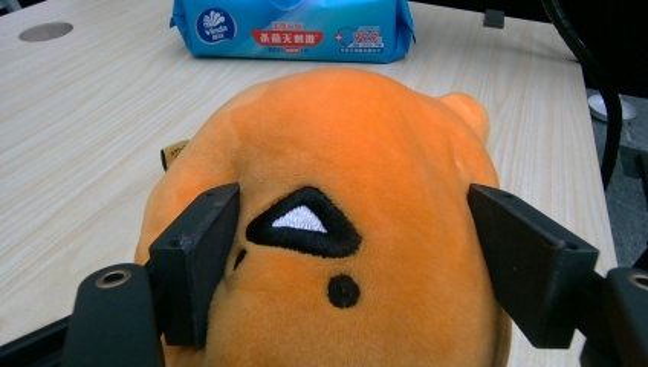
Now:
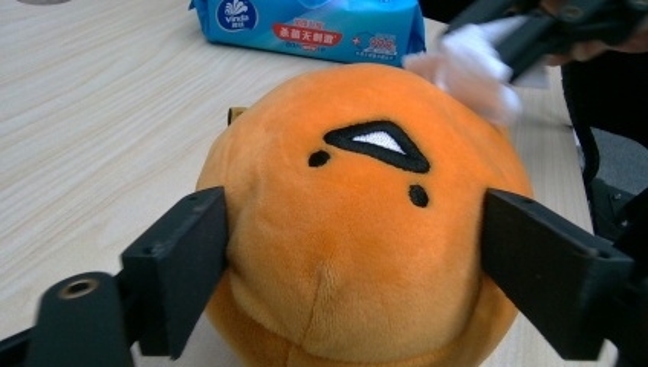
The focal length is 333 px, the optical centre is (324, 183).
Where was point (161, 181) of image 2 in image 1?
[136, 202]
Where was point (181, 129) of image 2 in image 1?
[160, 147]
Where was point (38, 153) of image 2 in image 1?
[24, 184]
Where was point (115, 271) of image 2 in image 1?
hidden
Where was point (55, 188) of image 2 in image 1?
[36, 218]
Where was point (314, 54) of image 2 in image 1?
[298, 56]
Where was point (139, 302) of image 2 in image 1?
on the gripper
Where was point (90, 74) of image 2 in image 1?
[80, 101]
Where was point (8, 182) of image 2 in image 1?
out of view
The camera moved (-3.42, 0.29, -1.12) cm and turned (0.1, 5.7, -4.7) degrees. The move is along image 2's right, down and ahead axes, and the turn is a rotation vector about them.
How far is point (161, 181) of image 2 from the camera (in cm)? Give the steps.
In image 1: (136, 202)
Lens distortion: small
Corrected for the turn = (136, 202) rotated by (-0.1, -5.7, 4.7) degrees = (89, 186)
Shift in x = 89 - 161 = -72 px
Pixels from centre = 89 - 324 = -235 px
Depth = (focal length * move right - pixels from centre * move ahead) / shift = (333 * (-3.42) - (-235) * (-1.12)) / (-72) = (-1138.86 - 263.2) / (-72) = -1402.06 / (-72) = 19.5 cm
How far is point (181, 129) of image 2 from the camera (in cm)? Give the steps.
In image 1: (160, 147)
Lens distortion: small
Corrected for the turn = (160, 147) rotated by (-0.1, -5.7, 4.7) degrees = (120, 130)
Shift in x = 120 - 181 = -61 px
Pixels from centre = 120 - 324 = -204 px
Depth = (focal length * move right - pixels from centre * move ahead) / shift = (333 * (-3.42) - (-204) * (-1.12)) / (-61) = (-1138.86 - 228.48) / (-61) = -1367.34 / (-61) = 22.4 cm
